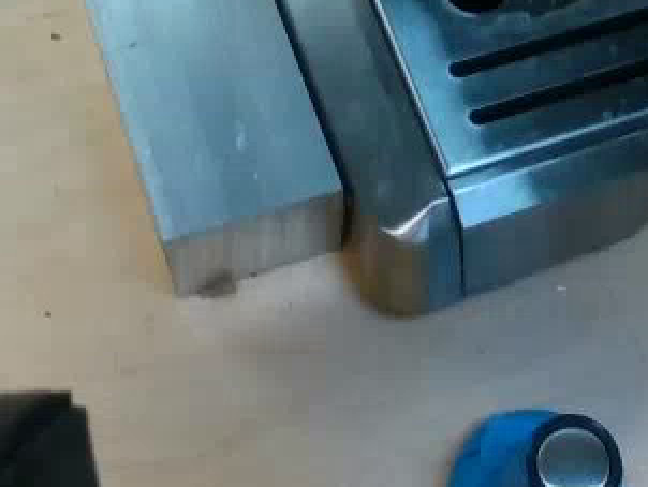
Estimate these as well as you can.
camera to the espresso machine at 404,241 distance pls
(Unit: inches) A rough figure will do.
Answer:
14 in
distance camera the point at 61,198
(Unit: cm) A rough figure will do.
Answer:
41 cm
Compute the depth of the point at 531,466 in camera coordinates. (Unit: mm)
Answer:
313 mm
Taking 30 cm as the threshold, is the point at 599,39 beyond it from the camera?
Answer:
yes
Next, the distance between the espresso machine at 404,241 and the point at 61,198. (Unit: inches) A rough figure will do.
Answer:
5 in
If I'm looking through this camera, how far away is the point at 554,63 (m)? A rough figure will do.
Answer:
0.36 m
